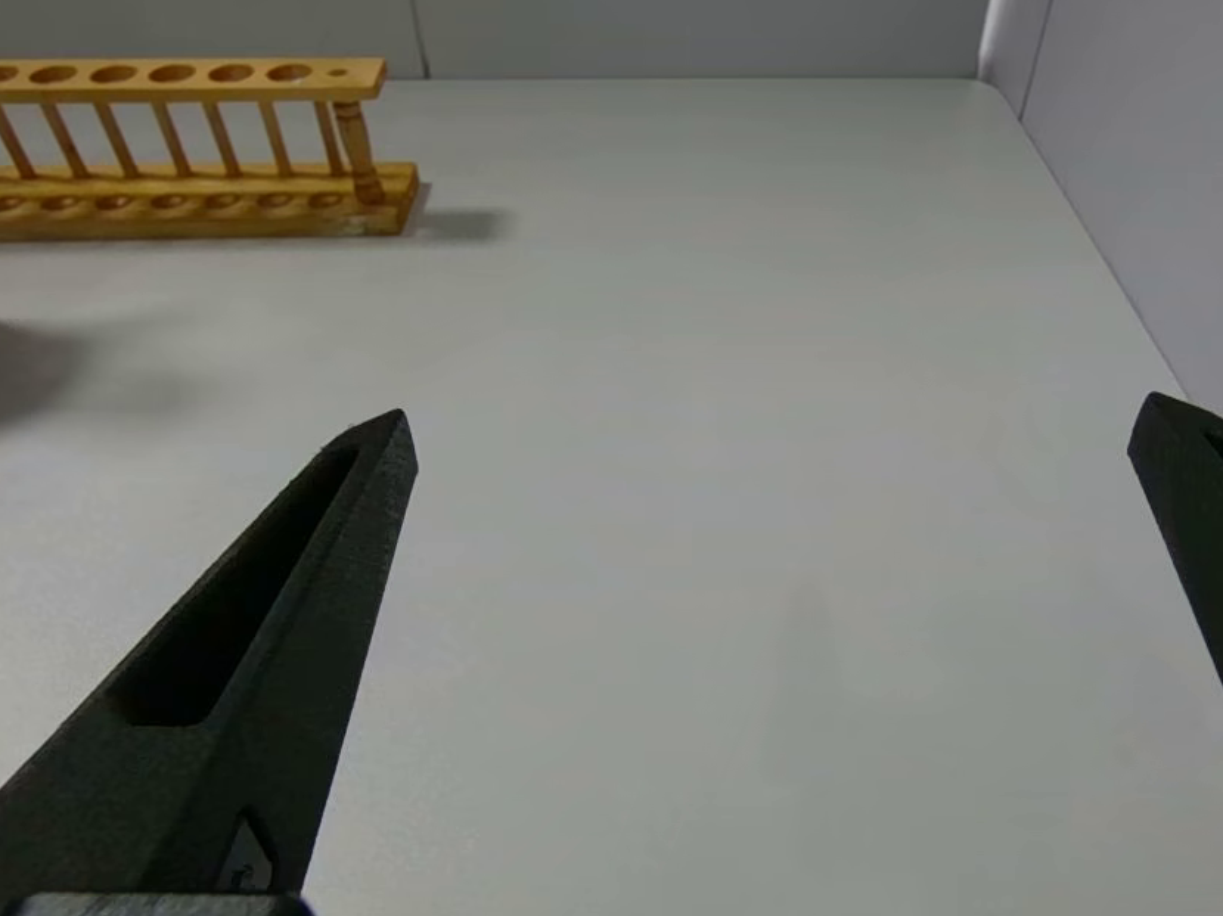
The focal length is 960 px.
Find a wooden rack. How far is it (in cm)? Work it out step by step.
Position in the image: (341, 196)
Edge pixels: (141, 60), (142, 237)
Apparent span = sqrt((142 - 141)^2 + (237 - 60)^2) = 177 px
Actual span: about 9.4 cm
Distance = focal length * actual span / apparent span = 960 * 9.4 / 177 = 51.0 cm
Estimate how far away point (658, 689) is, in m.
0.323
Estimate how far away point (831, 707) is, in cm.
32.3
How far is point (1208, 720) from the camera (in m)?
0.329
